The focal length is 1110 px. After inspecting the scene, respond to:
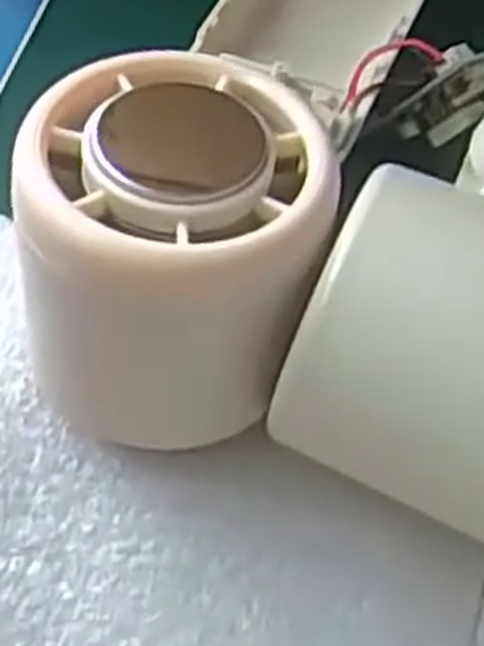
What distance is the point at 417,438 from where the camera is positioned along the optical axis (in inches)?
7.56

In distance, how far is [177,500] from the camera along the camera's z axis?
214mm

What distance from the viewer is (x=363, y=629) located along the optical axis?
20.7 cm

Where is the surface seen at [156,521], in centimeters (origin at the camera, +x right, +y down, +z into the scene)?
(-1.6, 3.8, 21.2)

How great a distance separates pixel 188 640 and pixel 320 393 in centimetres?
5.2

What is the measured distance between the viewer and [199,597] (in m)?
0.207

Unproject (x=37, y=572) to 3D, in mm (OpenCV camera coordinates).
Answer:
(-38, 46, 207)

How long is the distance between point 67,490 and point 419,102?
0.379 ft

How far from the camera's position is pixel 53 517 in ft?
0.694

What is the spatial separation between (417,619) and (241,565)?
0.033m

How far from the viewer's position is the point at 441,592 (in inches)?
8.35

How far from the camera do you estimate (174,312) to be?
0.178 m

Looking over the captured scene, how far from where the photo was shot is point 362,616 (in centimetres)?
20.8

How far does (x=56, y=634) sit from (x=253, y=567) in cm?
3.8

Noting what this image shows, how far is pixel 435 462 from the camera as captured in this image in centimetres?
19.4

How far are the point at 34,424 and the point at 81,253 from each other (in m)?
0.055

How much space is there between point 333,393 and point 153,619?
54mm

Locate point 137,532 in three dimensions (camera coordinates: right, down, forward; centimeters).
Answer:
(-2.0, 4.0, 21.1)
